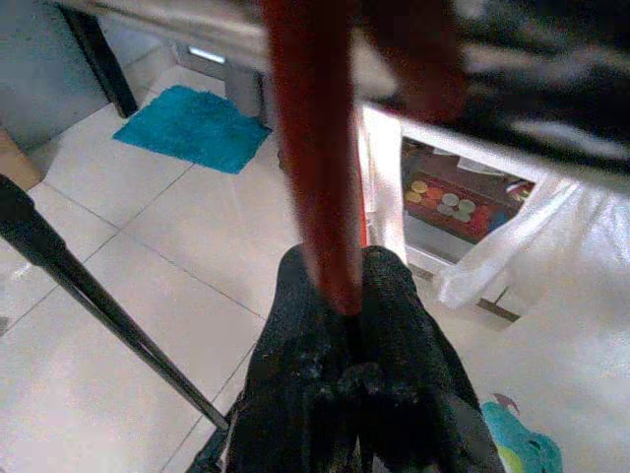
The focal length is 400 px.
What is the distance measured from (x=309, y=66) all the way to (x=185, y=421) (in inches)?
35.52

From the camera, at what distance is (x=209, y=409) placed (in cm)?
68.1

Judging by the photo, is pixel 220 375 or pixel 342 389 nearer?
pixel 342 389

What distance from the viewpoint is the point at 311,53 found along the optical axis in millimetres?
61

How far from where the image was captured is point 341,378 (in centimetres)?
6.0

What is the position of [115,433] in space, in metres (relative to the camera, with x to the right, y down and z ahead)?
(-0.409, 0.415, 0.809)

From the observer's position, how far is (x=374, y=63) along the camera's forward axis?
0.210 ft

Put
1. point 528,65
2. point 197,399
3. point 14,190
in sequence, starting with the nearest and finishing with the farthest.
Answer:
1. point 528,65
2. point 14,190
3. point 197,399

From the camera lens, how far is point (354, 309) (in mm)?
71

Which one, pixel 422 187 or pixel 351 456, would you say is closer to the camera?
pixel 351 456

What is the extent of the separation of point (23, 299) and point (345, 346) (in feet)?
3.929

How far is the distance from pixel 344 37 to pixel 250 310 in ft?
3.062

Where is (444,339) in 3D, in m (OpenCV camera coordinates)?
(0.023, 0.019, 0.070)

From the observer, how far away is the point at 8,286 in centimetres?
101.9

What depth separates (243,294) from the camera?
977 millimetres

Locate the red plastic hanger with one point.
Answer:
[312,168]

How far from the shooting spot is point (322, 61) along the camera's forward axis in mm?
62

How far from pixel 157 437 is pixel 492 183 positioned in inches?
32.77
